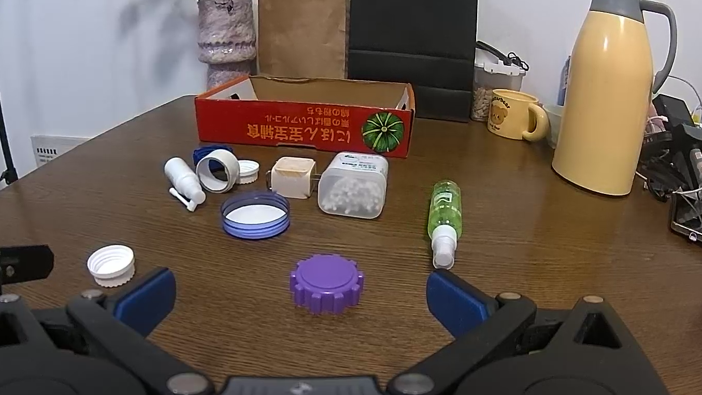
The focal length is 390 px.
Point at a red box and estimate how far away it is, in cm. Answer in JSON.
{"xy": [303, 124], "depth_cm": 54.8}
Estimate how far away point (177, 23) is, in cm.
91.7
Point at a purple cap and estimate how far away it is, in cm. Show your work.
Pixel: (327, 283)
Opposite edges: (289, 284), (363, 284)
Span in the image = 363 − 289 = 74 px
Real span ≈ 5.3 cm
Distance = focal length × real span ÷ span in the image = 390 × 5.3 ÷ 74 = 27.9 cm
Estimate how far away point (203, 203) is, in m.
0.411
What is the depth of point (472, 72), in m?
0.685
